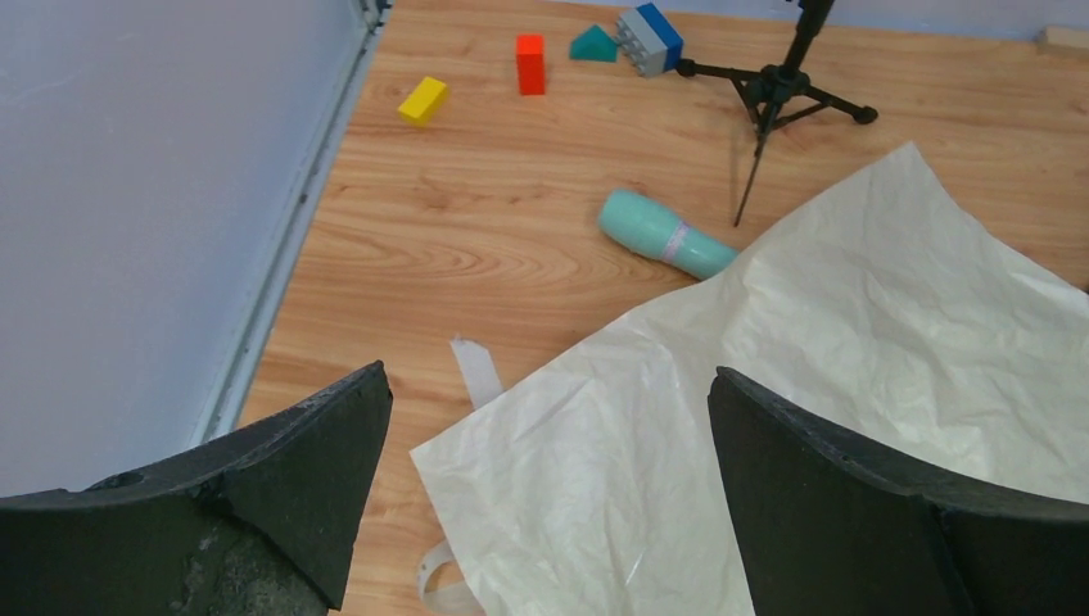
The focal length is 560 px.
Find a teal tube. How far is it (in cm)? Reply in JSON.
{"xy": [641, 223], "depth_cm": 44.4}
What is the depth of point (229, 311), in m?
0.47
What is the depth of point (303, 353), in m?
0.44
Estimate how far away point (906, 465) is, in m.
0.09
